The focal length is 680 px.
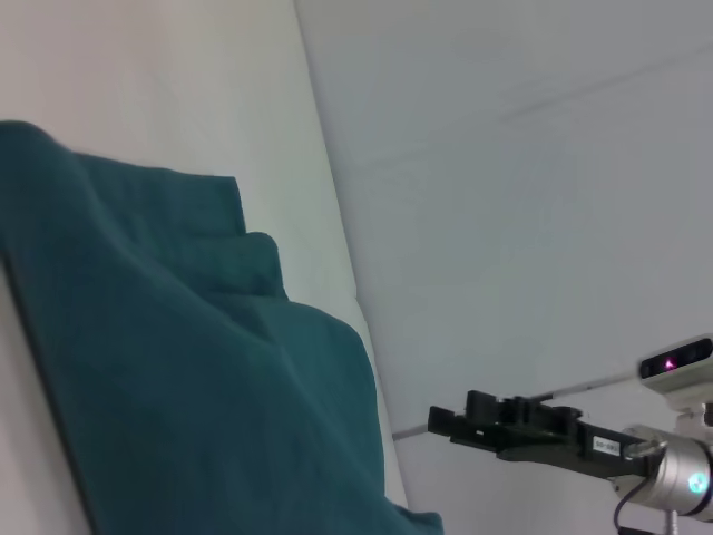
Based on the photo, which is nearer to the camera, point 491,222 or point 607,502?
point 607,502

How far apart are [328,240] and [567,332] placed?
0.31 metres

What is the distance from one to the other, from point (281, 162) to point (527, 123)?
0.37 metres

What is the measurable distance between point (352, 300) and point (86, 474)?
2.002ft

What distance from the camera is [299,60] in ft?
3.22

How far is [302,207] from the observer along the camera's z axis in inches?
29.12

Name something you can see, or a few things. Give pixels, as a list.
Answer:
- shirt (191, 369)

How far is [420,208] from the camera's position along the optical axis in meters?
0.92

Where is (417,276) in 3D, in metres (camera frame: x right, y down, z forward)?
(0.090, 0.006, 0.893)

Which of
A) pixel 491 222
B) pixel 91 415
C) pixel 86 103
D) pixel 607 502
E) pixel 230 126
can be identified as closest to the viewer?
pixel 91 415

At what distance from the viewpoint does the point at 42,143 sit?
29.6cm

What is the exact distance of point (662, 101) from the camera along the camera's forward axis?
2.783 feet

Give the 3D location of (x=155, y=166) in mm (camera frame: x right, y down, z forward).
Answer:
(-114, -62, 403)

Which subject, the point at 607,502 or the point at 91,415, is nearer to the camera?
the point at 91,415

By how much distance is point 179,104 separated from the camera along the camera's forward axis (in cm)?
47.6

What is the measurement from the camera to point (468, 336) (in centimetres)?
84.9

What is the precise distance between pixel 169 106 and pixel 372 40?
24.86 inches

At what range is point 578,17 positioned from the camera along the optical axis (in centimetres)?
91.7
